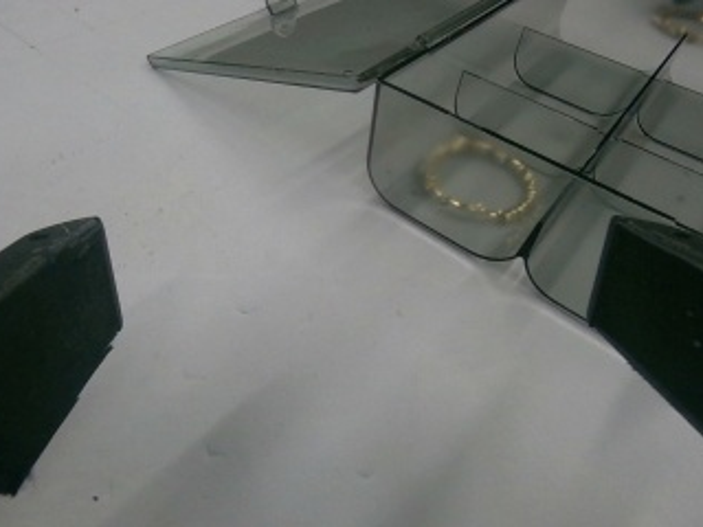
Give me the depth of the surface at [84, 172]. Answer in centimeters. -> 16.7
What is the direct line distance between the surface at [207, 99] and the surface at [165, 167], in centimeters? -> 4.7
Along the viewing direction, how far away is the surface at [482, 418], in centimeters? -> 12.6
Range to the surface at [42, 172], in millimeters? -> 165
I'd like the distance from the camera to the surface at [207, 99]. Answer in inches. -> 8.0
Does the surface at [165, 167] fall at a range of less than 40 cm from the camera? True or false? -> True.
